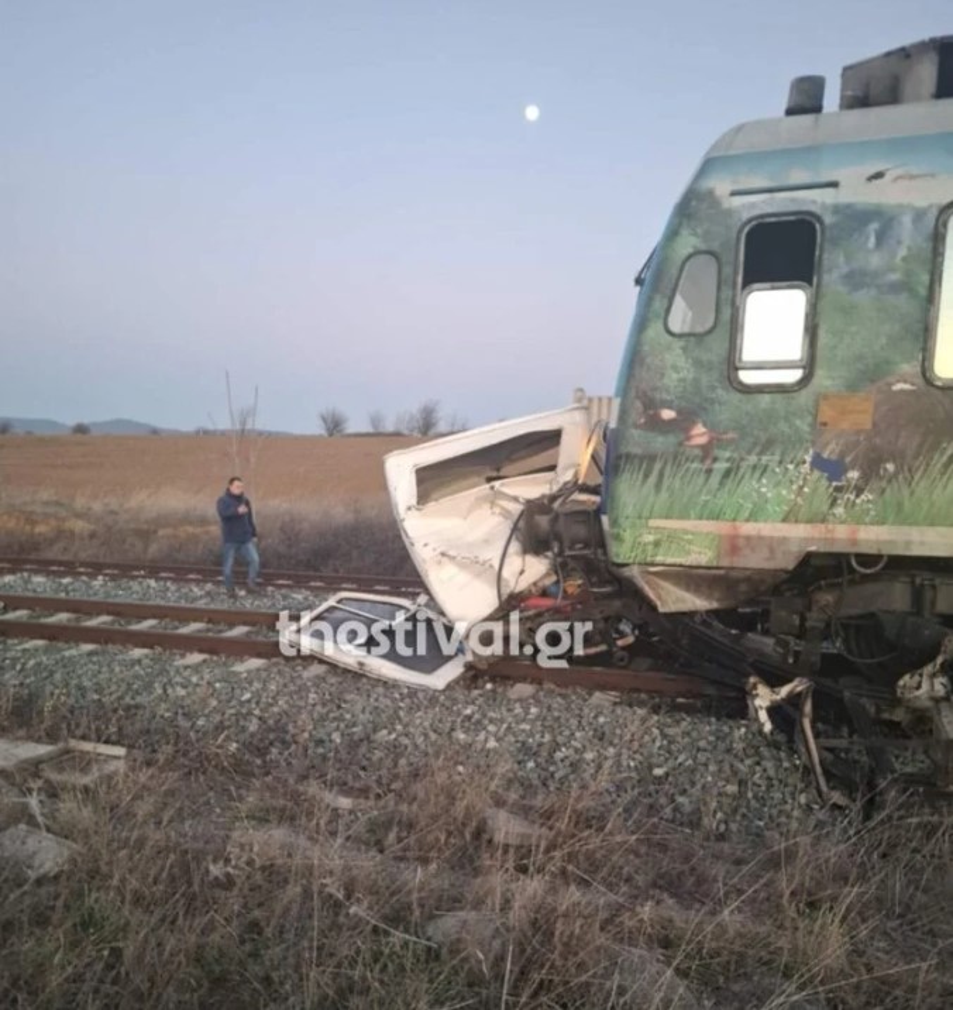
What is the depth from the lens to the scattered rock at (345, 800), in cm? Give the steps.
Opposite edges: (309, 789), (373, 806)
True span across the view ≈ 34.8 cm
Span in pixels = sqrt((373 - 309)^2 + (806 - 789)^2) = 66 px
Focal length ≈ 750 px
Depth = focal length * true span / span in pixels = 750 * 34.8 / 66 = 395.5 cm
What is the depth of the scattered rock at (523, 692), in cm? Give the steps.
Opposite edges: (507, 691), (536, 691)
True span across the view ≈ 22.7 cm
Span in pixels = 536 - 507 = 29 px
Depth = focal length * true span / span in pixels = 750 * 22.7 / 29 = 587.1 cm
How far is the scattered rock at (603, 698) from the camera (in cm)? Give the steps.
Opposite edges: (589, 697), (621, 699)
True span across the view ≈ 23.7 cm
Span in pixels = sqrt((621 - 589)^2 + (699 - 697)^2) = 32 px
Depth = focal length * true span / span in pixels = 750 * 23.7 / 32 = 555.5 cm
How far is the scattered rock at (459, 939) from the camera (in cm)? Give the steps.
Opposite edges: (435, 916), (501, 952)
True span across the view ≈ 27.0 cm
Span in pixels = sqrt((501 - 435)^2 + (952 - 916)^2) = 75 px
Depth = focal length * true span / span in pixels = 750 * 27.0 / 75 = 270.0 cm
